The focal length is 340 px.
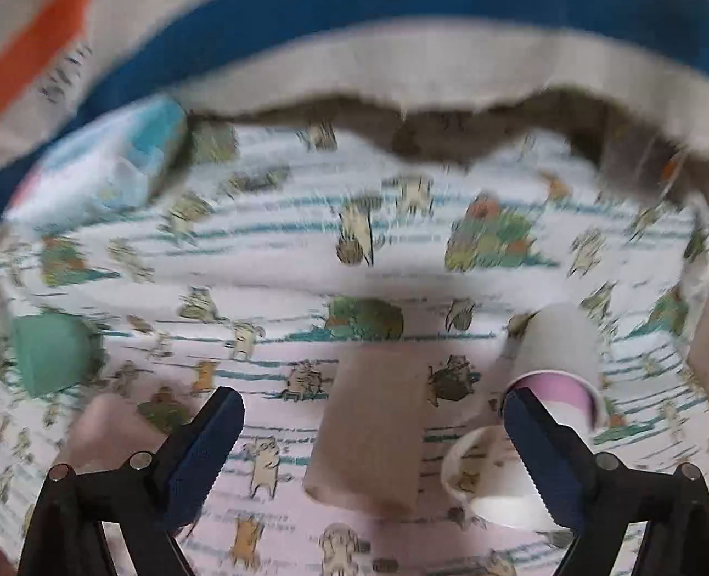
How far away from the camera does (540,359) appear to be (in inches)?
8.31

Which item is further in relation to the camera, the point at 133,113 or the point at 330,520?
the point at 133,113

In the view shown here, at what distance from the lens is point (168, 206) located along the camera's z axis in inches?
8.89

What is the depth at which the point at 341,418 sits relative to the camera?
0.196 meters

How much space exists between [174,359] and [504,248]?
31.9cm

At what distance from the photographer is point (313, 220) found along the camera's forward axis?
227mm

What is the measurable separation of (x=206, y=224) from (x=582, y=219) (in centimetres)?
29.1

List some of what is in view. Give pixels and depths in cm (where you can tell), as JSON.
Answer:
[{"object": "green cup", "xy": [50, 357]}, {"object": "white-and-pink mug", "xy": [555, 380], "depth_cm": 19.3}, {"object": "beige cup", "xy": [374, 429], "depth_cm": 18.8}]

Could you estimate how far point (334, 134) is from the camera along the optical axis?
277 millimetres

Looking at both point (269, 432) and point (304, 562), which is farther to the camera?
point (269, 432)

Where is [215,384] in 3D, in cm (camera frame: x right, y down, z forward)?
(-12.7, 8.7, 28.0)

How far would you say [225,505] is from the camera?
8.04 inches

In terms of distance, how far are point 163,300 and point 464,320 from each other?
28.4 centimetres

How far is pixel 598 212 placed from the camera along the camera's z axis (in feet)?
0.716

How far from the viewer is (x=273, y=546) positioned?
0.600 ft

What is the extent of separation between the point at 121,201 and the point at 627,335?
0.529 metres

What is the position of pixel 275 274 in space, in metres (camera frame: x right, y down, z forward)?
(-0.061, -0.011, 0.257)
